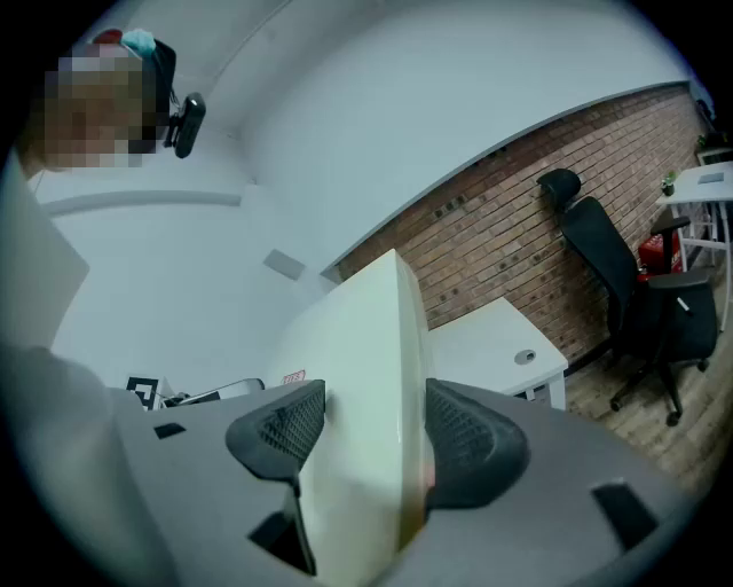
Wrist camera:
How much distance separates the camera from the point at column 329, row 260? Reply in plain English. The camera sees the point at column 329, row 260 at a depth of 1038 millimetres.
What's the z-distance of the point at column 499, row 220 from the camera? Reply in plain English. The depth of the point at column 499, row 220 is 747 millimetres.
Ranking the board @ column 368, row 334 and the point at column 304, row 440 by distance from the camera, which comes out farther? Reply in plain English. In this photo, of the board @ column 368, row 334 and the point at column 304, row 440, the more distant one is the board @ column 368, row 334.
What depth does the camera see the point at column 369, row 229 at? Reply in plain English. The camera sees the point at column 369, row 229 at a depth of 893 millimetres.
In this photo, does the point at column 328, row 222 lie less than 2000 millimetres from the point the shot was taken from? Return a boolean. true
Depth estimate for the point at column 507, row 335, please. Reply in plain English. Relative to the camera, the point at column 507, row 335 sits at a depth of 573 millimetres.
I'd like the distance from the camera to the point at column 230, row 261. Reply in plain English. Along the camera's viewing axis, the point at column 230, row 261 is 818 millimetres out.
